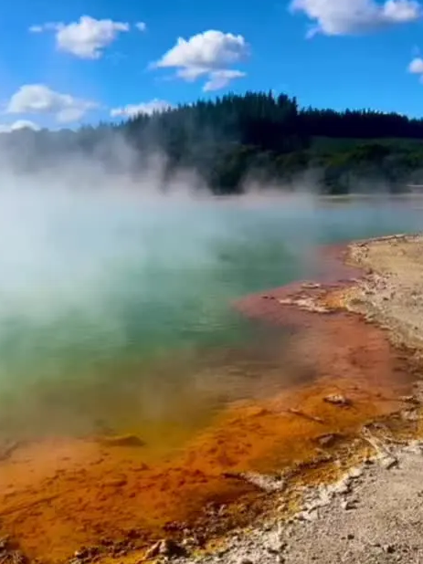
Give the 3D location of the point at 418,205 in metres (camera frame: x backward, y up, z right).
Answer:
(-53.69, 5.92, 16.15)

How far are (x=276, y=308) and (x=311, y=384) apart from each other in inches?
209

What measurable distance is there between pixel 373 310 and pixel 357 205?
43.4m

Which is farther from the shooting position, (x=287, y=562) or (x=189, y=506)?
(x=189, y=506)

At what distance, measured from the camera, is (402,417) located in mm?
7431

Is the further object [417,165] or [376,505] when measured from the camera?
[417,165]

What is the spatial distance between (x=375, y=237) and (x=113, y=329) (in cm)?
1952

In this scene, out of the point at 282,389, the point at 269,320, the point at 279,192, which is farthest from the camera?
the point at 279,192

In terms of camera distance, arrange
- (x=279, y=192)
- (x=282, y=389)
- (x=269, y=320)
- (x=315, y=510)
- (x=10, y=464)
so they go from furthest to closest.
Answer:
(x=279, y=192) → (x=269, y=320) → (x=282, y=389) → (x=10, y=464) → (x=315, y=510)

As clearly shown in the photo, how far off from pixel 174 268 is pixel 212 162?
58905 millimetres

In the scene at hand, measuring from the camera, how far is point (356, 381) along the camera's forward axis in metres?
8.92

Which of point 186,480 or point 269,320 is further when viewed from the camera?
point 269,320

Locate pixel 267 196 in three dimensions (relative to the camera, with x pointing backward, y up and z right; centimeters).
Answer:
(-6741, 836, 546)

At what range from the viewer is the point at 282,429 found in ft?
24.1

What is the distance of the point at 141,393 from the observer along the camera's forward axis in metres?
8.68

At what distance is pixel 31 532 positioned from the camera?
5219 mm

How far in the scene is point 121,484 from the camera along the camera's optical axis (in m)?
6.05

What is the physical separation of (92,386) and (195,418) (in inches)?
74.0

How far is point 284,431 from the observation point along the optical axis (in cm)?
727

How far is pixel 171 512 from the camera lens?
552 centimetres

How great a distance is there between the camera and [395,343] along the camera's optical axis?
10.6m

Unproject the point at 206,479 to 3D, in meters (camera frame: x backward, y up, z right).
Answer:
(-6.13, -1.80, -0.05)

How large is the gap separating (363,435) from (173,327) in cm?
630
